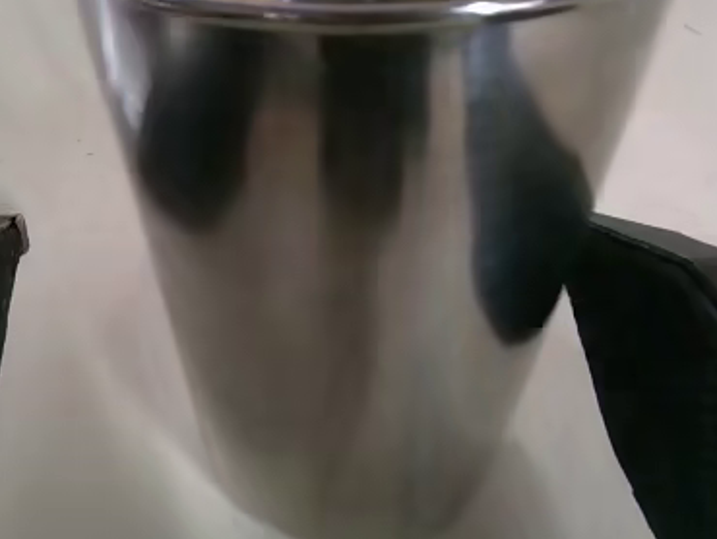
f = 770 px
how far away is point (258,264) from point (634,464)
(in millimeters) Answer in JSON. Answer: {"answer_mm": 46}
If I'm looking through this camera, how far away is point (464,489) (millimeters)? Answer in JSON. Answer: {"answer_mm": 111}
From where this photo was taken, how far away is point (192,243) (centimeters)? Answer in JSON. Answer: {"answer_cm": 7.3}
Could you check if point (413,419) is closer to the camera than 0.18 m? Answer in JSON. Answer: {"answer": true}
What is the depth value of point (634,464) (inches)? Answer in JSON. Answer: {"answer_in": 3.4}
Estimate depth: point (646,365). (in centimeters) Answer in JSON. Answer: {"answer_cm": 8.4}
